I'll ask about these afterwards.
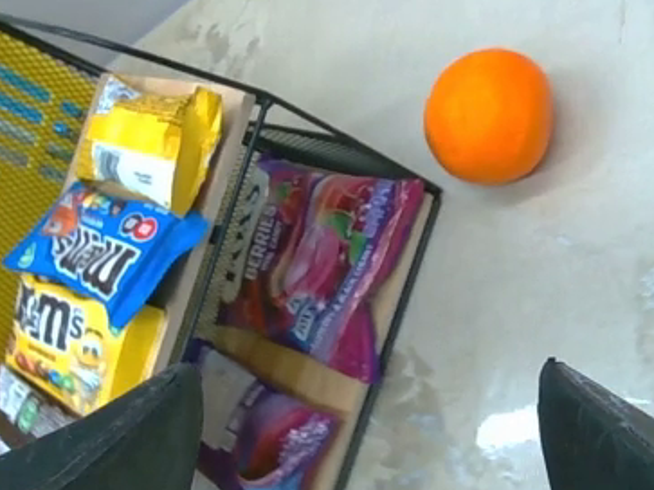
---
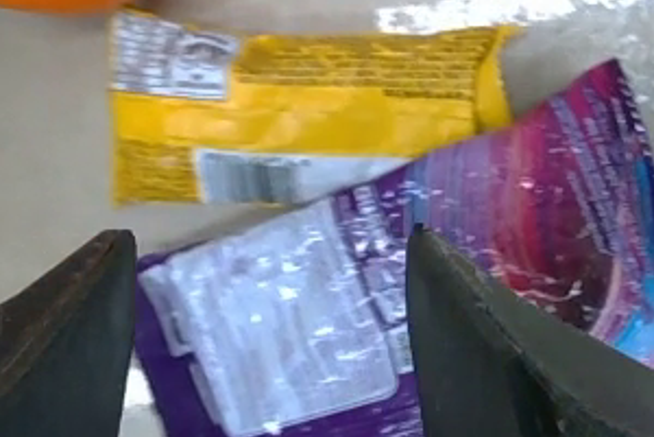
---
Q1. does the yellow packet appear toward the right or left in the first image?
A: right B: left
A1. B: left

